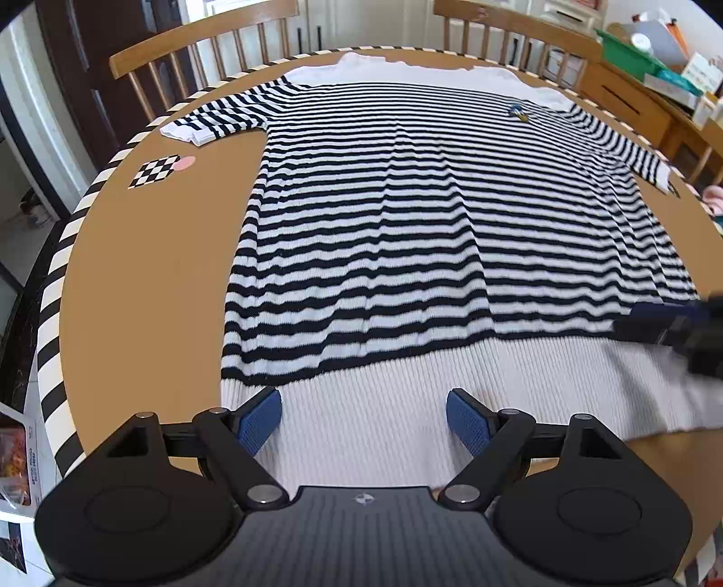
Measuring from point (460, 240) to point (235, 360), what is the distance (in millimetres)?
160

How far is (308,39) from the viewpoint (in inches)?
35.13

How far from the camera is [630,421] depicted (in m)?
0.15

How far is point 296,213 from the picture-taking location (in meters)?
0.23

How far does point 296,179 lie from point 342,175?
37 millimetres

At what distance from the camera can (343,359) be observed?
172 millimetres

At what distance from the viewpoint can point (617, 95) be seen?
2.136ft

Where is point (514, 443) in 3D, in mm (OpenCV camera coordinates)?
(38, 34, 77)

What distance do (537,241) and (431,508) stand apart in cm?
22.2

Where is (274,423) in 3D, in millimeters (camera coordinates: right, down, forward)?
(-39, 47, 132)

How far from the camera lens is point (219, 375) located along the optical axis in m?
0.17

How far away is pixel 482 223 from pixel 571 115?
0.35 metres

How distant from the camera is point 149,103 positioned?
1.774 ft

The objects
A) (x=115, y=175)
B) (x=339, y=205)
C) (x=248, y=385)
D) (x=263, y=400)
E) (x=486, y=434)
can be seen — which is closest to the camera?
(x=486, y=434)

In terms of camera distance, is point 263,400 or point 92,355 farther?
point 92,355

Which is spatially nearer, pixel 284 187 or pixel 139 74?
pixel 284 187

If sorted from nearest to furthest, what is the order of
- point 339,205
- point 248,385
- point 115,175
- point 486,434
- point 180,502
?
point 180,502, point 486,434, point 248,385, point 339,205, point 115,175

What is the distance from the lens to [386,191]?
0.811 feet

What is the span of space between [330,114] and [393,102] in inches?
3.15

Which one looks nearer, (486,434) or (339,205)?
(486,434)

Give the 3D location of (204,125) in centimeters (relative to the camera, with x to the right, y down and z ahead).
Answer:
(-19.3, -21.9, 32.1)

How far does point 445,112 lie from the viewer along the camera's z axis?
335 millimetres

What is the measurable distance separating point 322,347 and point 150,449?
11.5 centimetres
